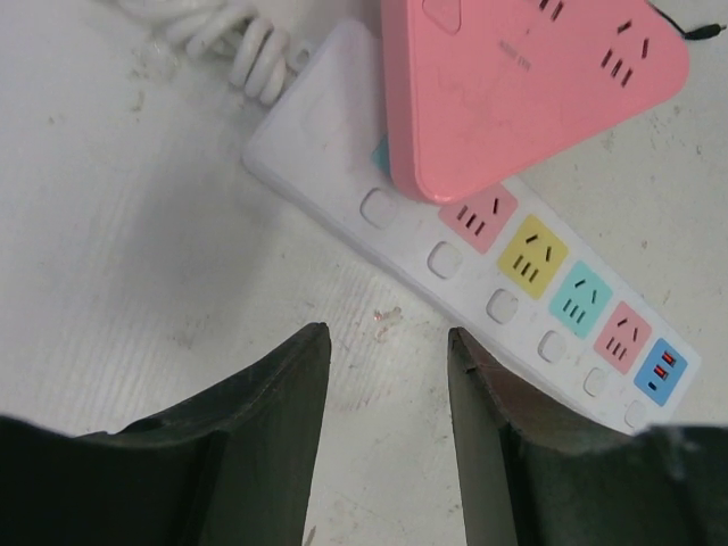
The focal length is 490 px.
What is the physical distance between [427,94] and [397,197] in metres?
0.058

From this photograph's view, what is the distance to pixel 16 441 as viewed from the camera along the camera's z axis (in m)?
0.036

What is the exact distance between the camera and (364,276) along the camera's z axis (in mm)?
258

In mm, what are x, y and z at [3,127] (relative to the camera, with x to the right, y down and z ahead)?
(-142, -57, 205)

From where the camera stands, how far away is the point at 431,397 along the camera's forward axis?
0.279 m

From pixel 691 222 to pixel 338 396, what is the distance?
0.884 ft

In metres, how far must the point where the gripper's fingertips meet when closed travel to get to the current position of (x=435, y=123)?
0.083

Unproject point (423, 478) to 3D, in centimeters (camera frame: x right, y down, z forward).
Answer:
(3.5, 12.0, 28.4)

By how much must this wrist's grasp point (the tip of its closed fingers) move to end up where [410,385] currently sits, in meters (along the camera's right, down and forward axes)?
(0.019, 0.044, 0.125)

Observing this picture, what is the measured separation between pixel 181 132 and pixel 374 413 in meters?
0.170

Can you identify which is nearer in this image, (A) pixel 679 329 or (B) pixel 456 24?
(B) pixel 456 24

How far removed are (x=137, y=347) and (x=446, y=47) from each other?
18.3 centimetres

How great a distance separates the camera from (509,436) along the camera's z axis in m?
0.069

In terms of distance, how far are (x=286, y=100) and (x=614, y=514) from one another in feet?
0.655

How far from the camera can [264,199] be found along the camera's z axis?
0.238 meters

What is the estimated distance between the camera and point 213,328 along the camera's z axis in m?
0.239

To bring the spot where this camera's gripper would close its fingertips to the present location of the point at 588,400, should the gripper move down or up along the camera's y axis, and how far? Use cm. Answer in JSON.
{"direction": "down", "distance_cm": 5.6}

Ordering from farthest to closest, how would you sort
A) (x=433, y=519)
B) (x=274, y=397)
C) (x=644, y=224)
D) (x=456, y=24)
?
(x=644, y=224) > (x=433, y=519) > (x=456, y=24) > (x=274, y=397)

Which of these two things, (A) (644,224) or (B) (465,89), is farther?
(A) (644,224)

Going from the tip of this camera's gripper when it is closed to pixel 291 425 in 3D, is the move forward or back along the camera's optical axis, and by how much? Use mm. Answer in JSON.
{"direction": "back", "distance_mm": 47}

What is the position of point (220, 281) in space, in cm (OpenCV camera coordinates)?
(-6.7, 0.4, 23.7)

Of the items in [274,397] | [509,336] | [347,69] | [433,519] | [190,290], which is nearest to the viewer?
[274,397]

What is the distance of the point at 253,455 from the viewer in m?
0.078

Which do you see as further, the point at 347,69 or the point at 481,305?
the point at 481,305

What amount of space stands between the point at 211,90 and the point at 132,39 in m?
0.035

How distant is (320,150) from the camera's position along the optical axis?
0.700 ft

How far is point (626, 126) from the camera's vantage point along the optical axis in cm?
29.8
